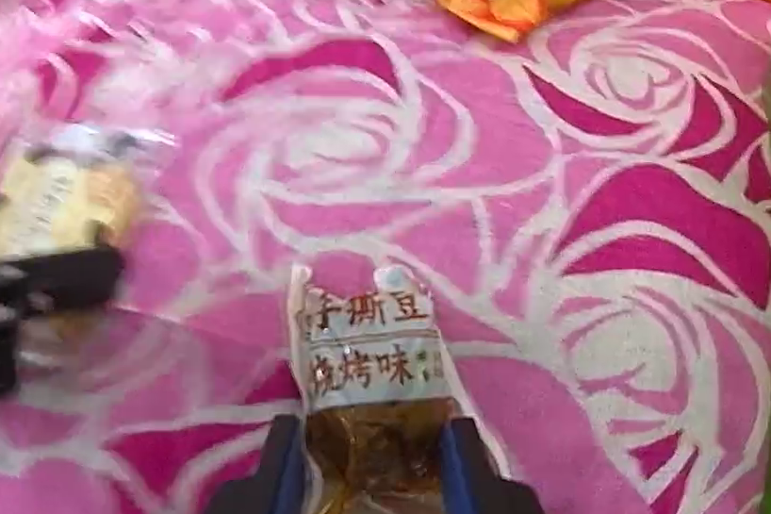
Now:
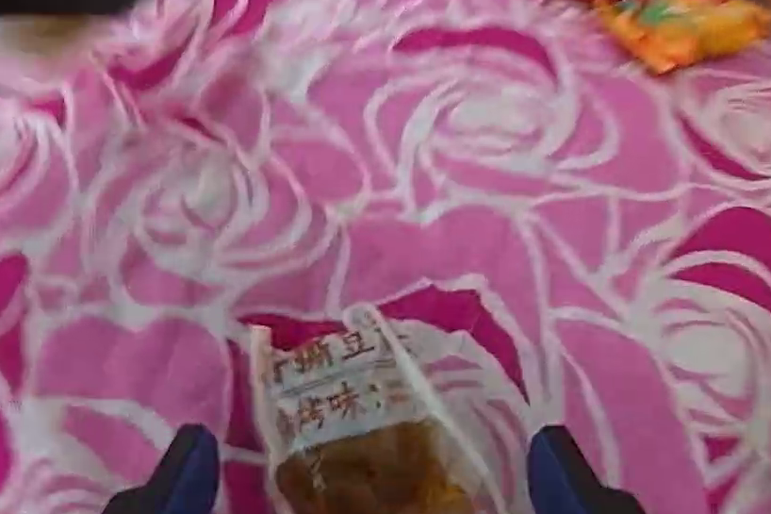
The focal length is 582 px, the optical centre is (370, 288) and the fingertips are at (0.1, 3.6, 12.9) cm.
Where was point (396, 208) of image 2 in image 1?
[241, 279]
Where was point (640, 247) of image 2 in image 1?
[520, 248]
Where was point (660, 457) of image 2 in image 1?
[588, 490]
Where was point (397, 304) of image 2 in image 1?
[259, 385]
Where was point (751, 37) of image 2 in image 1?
out of view
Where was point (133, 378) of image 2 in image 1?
out of view
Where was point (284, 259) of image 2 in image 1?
[139, 368]
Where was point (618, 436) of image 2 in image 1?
[536, 476]
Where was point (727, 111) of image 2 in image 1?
[592, 63]
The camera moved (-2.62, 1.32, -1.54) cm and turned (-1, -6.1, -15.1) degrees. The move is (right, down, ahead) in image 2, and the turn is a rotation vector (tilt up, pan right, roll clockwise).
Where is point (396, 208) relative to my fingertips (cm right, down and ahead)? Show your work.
Match in image 1: (241, 279)
Lens distortion: small
With the camera's turn undone = (241, 279) rotated by (1, 6.1, 15.1) degrees = (312, 244)
Shift in x = 312 - 396 = -84 px
Pixels from centre = 312 - 370 = -58 px
Depth = (focal length * move right - pixels from centre * move ahead) / shift = (582 * (-2.62) - (-58) * (-1.54)) / (-84) = (-1524.84 - 89.32) / (-84) = -1614.16 / (-84) = 19.2 cm
Right of the camera = (x - centre x) * depth / focal length = (396 - 370) * 19.2 / 582 = 0.9 cm
Down from the camera = (y - centre y) * depth / focal length = (208 - 288) * 19.2 / 582 = -2.6 cm
Offset = (right, down, depth) - fingertips = (0.9, -2.6, 19.2) - (0.1, 3.6, 12.9) = (0.8, -6.2, 6.3) cm
If I closed now, would that point be between the fingertips? no
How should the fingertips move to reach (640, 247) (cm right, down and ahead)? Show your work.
Match in image 1: (520, 248)
Lens distortion: too large to triangulate
Estimated depth ≈ 17.8 cm
Right of the camera ≈ 9.0 cm
Down from the camera ≈ -1.4 cm
Offset = (right, down, depth) - fingertips = (9.0, -1.4, 17.8) - (0.1, 3.6, 12.9) = (8.9, -5.0, 4.9) cm
If I closed now, would that point be between the fingertips? no
